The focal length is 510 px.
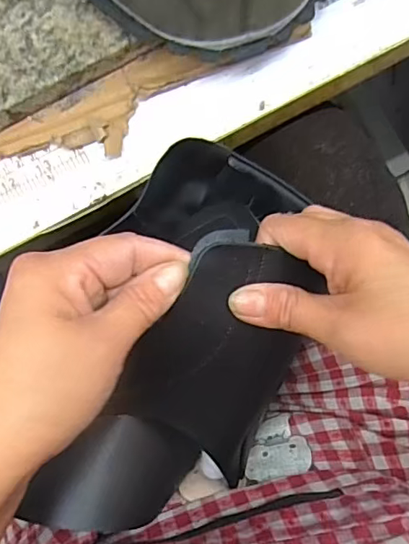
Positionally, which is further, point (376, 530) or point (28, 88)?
point (28, 88)

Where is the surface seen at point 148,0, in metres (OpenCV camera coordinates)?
(-0.033, -0.158, 0.302)

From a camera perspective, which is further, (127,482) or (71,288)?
(127,482)

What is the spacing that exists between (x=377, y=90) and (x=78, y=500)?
1.07 m

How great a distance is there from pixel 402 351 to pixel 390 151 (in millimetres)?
895

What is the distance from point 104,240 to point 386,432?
249 mm

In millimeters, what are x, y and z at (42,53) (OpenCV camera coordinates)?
(-99, -134, 316)

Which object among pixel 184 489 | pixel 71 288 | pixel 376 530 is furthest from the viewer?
pixel 184 489

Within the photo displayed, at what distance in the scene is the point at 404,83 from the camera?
1.11 meters

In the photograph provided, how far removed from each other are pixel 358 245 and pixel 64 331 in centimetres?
13.5

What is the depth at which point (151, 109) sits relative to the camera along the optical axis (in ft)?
1.11

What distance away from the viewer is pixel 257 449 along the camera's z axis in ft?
1.19

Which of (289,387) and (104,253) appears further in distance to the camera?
(289,387)

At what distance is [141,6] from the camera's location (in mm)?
301

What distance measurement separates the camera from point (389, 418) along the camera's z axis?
1.184ft

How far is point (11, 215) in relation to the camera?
33.2cm

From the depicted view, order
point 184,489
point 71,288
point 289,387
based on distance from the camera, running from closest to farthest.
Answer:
point 71,288
point 184,489
point 289,387

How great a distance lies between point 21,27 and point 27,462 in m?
0.26

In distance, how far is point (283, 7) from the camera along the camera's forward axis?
307 mm

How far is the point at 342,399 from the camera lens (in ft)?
1.21

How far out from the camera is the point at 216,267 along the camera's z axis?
0.829 feet

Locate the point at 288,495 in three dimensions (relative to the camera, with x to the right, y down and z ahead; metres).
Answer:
(0.053, 0.139, 0.315)

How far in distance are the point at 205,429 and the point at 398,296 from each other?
0.14 m
